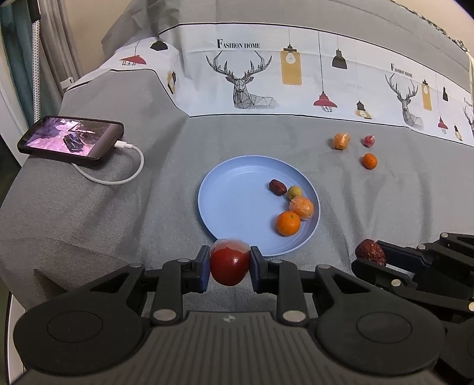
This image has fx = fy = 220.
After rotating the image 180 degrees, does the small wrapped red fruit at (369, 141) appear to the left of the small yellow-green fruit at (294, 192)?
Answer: yes
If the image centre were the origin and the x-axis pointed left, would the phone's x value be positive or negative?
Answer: positive
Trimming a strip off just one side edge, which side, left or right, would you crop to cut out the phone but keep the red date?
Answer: left
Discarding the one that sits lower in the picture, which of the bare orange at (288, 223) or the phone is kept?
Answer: the phone
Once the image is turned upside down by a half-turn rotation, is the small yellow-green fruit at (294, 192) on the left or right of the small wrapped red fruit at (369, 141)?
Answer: right
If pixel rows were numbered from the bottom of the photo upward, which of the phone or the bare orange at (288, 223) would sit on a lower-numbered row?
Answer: the bare orange
